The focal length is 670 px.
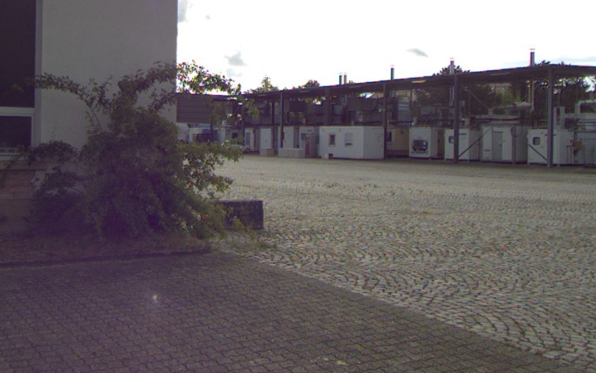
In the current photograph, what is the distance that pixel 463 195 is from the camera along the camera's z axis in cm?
1841

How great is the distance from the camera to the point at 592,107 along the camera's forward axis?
180 ft

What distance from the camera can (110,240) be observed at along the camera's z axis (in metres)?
7.64

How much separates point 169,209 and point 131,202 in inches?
20.8

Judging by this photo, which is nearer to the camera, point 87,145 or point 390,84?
point 87,145

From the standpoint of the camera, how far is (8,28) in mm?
13614

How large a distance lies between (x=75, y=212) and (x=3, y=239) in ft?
4.31

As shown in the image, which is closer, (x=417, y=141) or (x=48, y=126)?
(x=48, y=126)

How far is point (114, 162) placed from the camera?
8.80m

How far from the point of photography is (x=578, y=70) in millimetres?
52728

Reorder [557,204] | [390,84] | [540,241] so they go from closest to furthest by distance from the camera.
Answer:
[540,241] → [557,204] → [390,84]

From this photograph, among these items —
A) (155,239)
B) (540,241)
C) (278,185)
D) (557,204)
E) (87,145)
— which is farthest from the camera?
(278,185)

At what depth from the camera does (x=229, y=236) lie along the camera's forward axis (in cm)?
899

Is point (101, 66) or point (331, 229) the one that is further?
point (331, 229)

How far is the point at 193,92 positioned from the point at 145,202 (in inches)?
61.3

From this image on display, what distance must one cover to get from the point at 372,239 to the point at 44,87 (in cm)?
483

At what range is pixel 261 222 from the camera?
431 inches

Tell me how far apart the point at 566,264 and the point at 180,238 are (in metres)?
4.48

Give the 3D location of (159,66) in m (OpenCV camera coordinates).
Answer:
(-1.83, -1.52, 8.59)

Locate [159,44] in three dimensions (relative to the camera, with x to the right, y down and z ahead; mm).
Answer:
(-1946, -1925, 9155)

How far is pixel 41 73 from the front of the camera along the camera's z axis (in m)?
7.86

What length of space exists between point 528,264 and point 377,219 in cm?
381

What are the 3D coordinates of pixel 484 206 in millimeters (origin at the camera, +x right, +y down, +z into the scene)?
(3986, 396, 15863)
